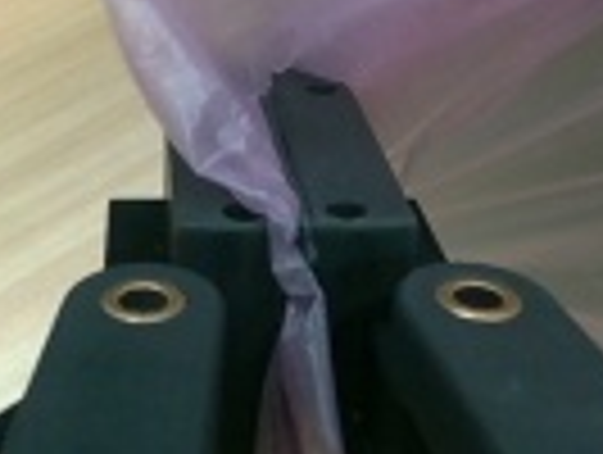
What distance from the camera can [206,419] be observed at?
64 millimetres

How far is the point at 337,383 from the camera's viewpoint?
0.088 metres

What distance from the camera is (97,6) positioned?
337 mm

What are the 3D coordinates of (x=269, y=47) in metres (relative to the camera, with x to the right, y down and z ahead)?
(-0.004, -0.020, 0.110)

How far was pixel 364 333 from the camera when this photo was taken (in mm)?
87

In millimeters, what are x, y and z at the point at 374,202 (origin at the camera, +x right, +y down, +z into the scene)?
(6, -2, 87)

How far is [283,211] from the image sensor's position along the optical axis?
0.295 feet

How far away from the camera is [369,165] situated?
3.63 inches

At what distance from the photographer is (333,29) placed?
110 mm

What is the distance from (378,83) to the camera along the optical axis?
11.9 cm

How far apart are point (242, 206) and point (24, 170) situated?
22.1cm

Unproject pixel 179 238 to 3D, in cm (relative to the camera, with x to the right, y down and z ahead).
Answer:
(-1.1, 0.1, 8.5)

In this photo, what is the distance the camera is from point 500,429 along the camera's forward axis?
2.58 inches
